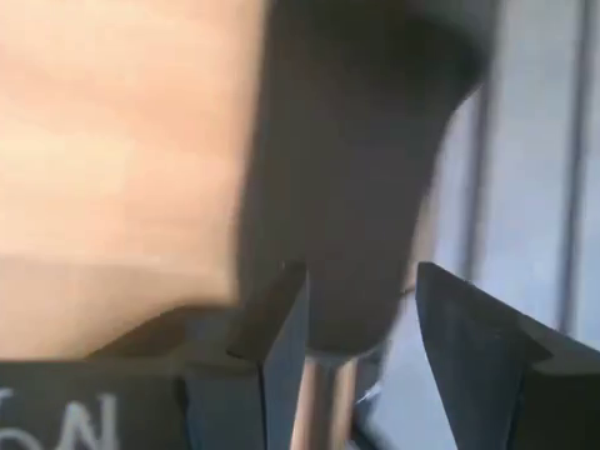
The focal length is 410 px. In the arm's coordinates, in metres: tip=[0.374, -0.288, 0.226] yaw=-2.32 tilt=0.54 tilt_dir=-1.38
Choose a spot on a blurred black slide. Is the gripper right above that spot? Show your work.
Blurred black slide: pixel (350, 163)
Where the gripper would land: (278, 275)
Error right in the image ≈ 0.037 m
Error up in the image ≈ 0.059 m
Image right, in the arm's axes = (cos(yaw), sin(yaw)) = (cos(-2.32), sin(-2.32)) = (-0.681, -0.732)
Image up, in the arm's axes = (-sin(yaw), cos(yaw)) = (0.732, -0.681)
Move = error right · image right + error up · image up = 0.037 · (-0.681, -0.732) + 0.059 · (0.732, -0.681) = (0.018, -0.067) m
Goal = tip + move = (0.374, -0.288) + (0.018, -0.067) = (0.392, -0.355) m
Distance to move = √(0.018² + (-0.067)²) = 0.069 m
Lined up (within 0.02 m)? 0.069 ≥ 0.02, so no
